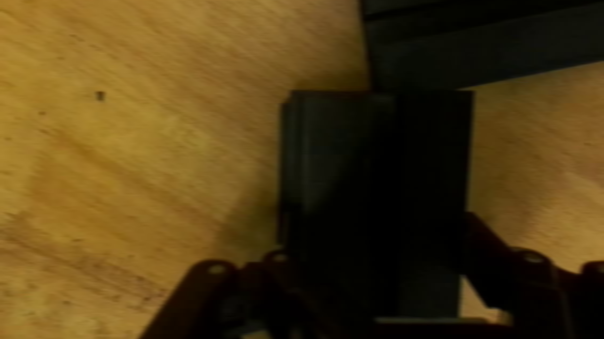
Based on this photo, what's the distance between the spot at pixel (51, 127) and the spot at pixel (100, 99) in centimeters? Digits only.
2.7
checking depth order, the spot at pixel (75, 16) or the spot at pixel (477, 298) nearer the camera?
spot at pixel (75, 16)
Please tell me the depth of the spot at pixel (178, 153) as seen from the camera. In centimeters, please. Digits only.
18.9
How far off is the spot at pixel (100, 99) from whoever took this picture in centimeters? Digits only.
18.2
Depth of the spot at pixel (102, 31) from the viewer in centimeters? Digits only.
17.6
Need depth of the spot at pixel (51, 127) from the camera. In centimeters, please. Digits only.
18.3
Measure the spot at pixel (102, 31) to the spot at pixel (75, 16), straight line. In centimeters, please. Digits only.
1.2
